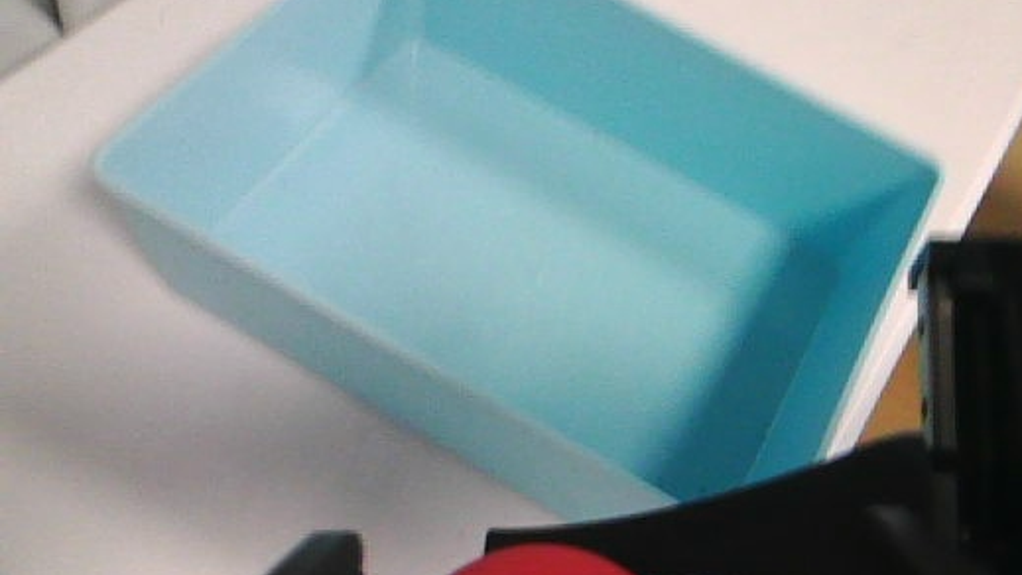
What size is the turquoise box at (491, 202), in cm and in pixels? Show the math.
Real size ≈ 30.6 cm
Endpoints: (215, 55), (843, 391)
Size in pixels = √((843 - 215)² + (391 - 55)²) = 712 px
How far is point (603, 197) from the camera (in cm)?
53.8
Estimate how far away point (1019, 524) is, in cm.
14.7
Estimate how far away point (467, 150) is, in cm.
53.2
